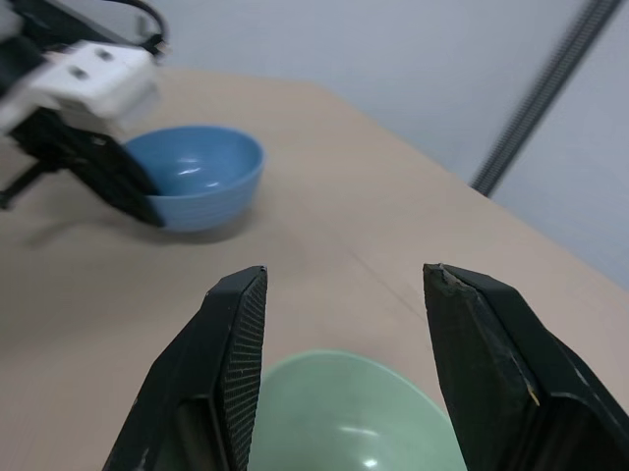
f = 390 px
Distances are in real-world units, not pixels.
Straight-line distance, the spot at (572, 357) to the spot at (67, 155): 26.2 centimeters.
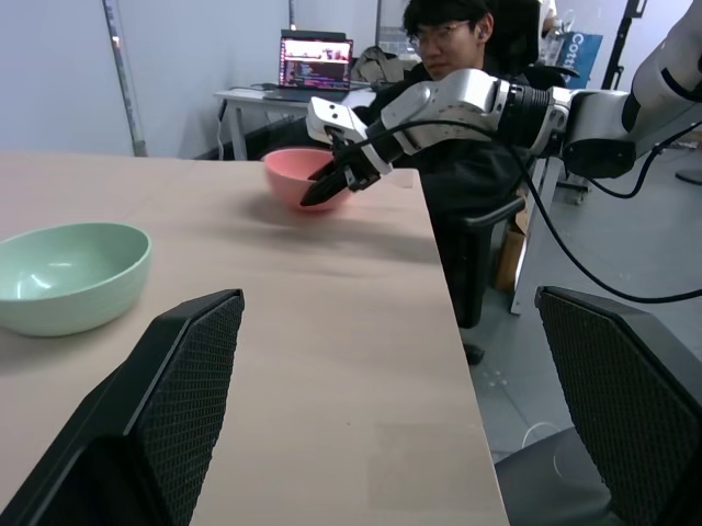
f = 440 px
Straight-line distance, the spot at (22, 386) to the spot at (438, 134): 41.0 centimeters.
